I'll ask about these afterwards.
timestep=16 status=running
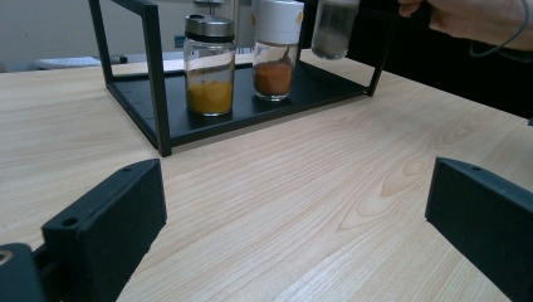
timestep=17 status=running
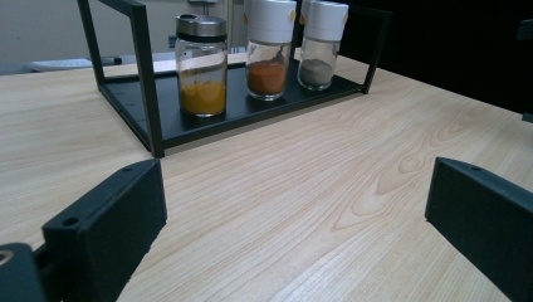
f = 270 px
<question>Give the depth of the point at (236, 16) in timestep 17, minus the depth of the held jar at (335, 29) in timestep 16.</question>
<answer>54.8in</answer>
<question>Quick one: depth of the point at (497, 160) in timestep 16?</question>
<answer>15.9in</answer>
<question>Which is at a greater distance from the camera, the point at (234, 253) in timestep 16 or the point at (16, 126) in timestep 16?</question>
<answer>The point at (16, 126) in timestep 16</answer>
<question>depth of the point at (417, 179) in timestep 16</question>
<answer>13.1in</answer>
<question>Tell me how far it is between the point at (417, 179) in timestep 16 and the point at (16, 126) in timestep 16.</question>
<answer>18.9in</answer>
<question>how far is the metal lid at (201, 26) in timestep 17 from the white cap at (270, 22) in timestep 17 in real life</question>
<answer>4.6in</answer>
